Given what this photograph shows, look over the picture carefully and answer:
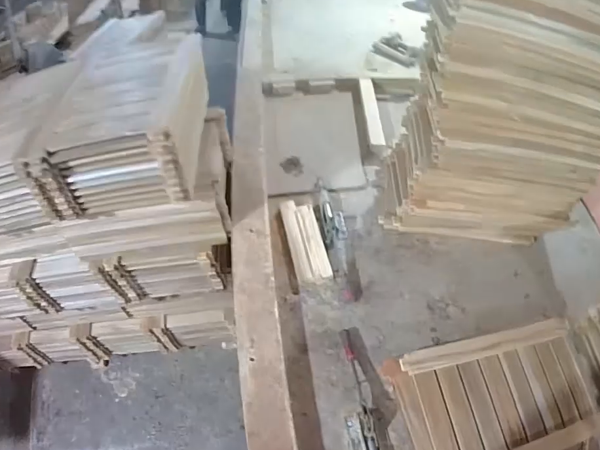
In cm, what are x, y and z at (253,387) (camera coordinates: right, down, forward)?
(-9.7, 30.8, 73.3)

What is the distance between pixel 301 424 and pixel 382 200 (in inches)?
25.34

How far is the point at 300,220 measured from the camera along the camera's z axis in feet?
3.41

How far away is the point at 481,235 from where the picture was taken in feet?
3.30

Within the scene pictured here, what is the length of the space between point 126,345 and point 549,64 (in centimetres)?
157.4

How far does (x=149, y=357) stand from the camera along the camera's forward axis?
63.05 inches

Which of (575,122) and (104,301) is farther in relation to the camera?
(104,301)

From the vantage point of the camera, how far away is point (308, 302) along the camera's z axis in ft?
3.02

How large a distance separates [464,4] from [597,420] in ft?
3.06

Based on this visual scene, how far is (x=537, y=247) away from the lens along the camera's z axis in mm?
1023

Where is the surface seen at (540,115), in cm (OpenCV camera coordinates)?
(48.7, -24.6, 71.3)

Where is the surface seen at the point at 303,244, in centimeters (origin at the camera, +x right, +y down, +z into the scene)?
(0.8, 4.8, 99.2)

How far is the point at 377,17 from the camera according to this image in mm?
2123

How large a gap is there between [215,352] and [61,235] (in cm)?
88.8

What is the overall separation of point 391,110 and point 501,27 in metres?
0.84

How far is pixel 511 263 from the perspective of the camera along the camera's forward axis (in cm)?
98.9

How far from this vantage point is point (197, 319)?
1.37 m

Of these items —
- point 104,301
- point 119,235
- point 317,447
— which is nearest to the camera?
point 317,447

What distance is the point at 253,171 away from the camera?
3.725 ft

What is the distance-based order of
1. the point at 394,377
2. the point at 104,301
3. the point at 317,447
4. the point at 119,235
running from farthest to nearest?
the point at 104,301 → the point at 119,235 → the point at 394,377 → the point at 317,447

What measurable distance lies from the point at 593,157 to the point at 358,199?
0.64 meters

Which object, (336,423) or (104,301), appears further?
(104,301)

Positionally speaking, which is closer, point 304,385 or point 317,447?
point 317,447
